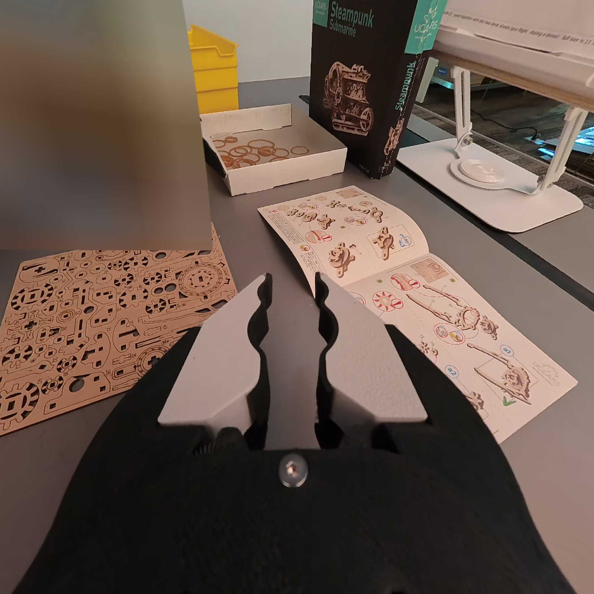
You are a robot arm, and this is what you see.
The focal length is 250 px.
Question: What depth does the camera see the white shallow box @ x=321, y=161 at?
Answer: 333 millimetres.

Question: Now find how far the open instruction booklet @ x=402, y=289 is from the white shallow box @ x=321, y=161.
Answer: 212 millimetres.

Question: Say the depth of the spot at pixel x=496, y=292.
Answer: 237 millimetres.

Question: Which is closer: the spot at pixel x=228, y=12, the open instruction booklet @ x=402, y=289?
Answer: The open instruction booklet @ x=402, y=289.

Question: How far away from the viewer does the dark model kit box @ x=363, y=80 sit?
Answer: 303 millimetres.

